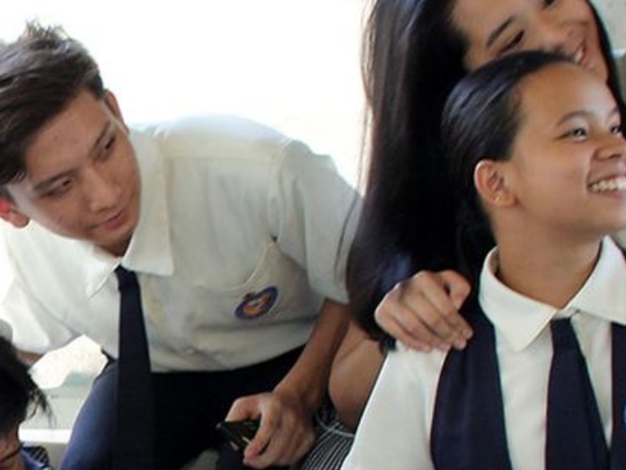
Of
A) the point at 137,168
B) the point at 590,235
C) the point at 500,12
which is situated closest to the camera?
the point at 590,235

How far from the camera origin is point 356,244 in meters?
1.43

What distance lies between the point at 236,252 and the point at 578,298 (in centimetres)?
68

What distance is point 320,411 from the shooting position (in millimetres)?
1731

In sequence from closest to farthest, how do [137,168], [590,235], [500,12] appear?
[590,235] → [500,12] → [137,168]

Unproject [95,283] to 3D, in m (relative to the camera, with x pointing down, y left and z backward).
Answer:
(0.06, 0.29, -1.75)

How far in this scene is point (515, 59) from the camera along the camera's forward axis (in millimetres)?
1234

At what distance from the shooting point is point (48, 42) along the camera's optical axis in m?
1.65

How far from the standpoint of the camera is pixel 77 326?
186 centimetres

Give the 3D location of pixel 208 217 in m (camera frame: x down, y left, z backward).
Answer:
(-0.02, 0.14, -1.76)

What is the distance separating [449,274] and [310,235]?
1.62 ft

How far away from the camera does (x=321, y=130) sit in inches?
93.6

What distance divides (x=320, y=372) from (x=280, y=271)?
6.0 inches

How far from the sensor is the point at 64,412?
244 cm

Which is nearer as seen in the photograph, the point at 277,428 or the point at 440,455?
the point at 440,455

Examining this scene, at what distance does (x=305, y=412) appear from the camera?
1.69 meters

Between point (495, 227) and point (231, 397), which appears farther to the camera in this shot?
point (231, 397)

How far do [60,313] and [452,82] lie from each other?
720mm

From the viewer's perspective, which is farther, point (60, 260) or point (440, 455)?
point (60, 260)

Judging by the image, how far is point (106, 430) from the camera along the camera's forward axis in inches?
69.3

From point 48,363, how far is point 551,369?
155 cm

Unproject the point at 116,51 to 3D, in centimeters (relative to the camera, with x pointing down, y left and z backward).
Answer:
(-34, 36, -247)

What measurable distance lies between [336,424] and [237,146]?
15.4 inches
